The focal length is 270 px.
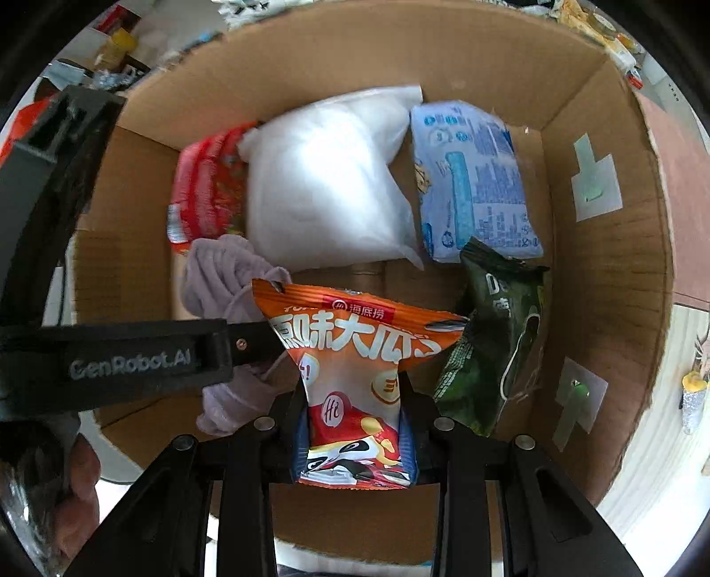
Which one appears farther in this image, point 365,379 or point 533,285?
point 533,285

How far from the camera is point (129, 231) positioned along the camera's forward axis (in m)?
0.167

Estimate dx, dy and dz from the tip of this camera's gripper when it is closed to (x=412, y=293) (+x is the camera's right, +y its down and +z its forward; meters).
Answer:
(0.038, -0.041, 0.047)

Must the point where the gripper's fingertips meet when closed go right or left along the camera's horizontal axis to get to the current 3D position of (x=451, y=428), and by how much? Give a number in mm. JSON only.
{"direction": "right", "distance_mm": 28}

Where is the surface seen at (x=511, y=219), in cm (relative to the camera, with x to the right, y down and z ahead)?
(8.1, -4.1, 11.8)

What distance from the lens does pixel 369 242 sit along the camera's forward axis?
137mm

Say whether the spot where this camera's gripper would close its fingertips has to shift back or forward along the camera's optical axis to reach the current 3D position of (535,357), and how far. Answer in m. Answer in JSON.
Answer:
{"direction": "forward", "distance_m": 0.031}

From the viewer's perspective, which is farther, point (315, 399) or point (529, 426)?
point (529, 426)

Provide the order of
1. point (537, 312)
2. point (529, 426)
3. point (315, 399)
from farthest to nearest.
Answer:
1. point (529, 426)
2. point (537, 312)
3. point (315, 399)

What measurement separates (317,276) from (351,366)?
10.5 cm

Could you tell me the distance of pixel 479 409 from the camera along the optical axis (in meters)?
0.119

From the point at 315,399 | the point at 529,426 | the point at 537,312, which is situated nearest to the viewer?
the point at 315,399

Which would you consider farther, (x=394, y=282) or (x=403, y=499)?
(x=394, y=282)

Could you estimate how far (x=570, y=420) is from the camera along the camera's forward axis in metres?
0.110

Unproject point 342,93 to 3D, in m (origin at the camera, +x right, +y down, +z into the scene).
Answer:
(-0.006, -0.133, 0.139)

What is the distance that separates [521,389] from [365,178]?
17.4 centimetres

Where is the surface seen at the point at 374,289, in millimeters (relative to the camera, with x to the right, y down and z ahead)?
(14, -7, 182)

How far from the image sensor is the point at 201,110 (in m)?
0.140

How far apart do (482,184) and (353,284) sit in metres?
0.104

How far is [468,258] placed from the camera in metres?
0.117

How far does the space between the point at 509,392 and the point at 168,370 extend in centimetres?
13.9

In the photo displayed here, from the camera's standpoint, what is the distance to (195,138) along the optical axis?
0.179 m

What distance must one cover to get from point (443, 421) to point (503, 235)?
0.097 metres

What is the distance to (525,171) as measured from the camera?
0.149 meters

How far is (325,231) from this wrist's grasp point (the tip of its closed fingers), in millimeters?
73

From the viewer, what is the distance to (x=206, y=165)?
0.157 m

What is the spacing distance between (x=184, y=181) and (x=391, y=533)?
10.20 inches
